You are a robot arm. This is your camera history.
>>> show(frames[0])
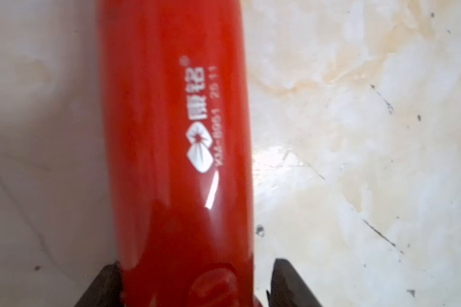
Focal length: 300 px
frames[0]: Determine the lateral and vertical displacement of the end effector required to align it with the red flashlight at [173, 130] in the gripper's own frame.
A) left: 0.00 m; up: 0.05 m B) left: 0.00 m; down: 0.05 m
A)
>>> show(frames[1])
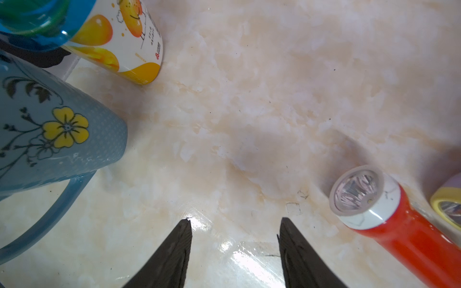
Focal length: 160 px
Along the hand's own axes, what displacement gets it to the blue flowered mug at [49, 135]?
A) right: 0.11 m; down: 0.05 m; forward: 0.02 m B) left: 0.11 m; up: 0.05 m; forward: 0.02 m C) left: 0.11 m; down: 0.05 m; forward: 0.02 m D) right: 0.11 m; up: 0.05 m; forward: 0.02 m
B)
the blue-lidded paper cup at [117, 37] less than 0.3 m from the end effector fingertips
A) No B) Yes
B)
